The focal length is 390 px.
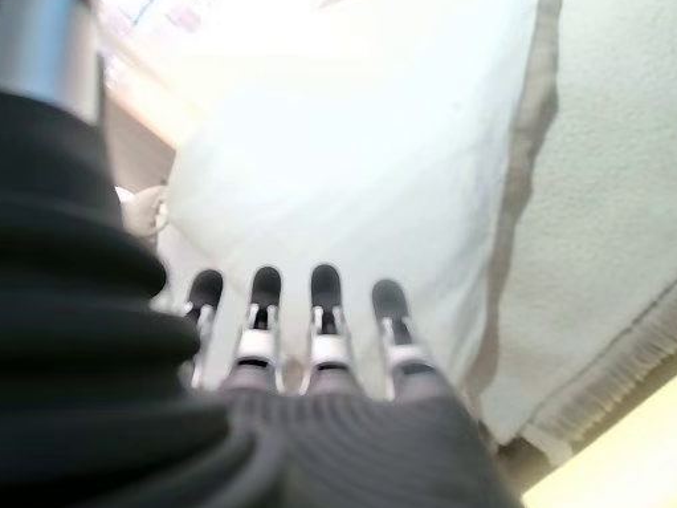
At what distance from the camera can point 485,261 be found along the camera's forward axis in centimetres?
42.9

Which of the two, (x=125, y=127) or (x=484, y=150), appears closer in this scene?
(x=484, y=150)

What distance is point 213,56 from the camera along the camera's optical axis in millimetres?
2638

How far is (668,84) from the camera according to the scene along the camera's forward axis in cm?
42.3

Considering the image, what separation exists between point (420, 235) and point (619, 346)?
21.6cm

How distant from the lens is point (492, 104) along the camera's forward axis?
44.9 cm

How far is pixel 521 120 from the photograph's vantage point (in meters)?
0.44

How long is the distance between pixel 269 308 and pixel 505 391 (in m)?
0.38

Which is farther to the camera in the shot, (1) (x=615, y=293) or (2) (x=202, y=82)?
(2) (x=202, y=82)

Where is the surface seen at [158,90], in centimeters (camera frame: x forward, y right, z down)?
(262.2, -126.8, -115.7)

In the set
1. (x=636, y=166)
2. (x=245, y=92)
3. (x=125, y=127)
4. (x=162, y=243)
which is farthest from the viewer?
(x=125, y=127)

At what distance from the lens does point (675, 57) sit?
0.42 m

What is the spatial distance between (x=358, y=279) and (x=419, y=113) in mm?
217

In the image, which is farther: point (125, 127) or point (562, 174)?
point (125, 127)

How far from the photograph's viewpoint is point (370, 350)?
439 millimetres

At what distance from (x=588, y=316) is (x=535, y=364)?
0.07 meters

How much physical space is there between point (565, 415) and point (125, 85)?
3.00 metres

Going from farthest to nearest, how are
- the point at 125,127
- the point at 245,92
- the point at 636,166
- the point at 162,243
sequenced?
the point at 125,127 > the point at 162,243 > the point at 245,92 > the point at 636,166

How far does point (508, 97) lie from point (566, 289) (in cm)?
20.8

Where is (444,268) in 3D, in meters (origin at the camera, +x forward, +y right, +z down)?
(0.425, 0.106, 0.015)

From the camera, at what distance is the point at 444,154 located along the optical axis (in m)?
0.45

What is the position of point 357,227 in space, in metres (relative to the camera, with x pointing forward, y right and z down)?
(0.478, 0.021, -0.032)

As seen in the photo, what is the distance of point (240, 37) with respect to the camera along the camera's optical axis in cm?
263.4
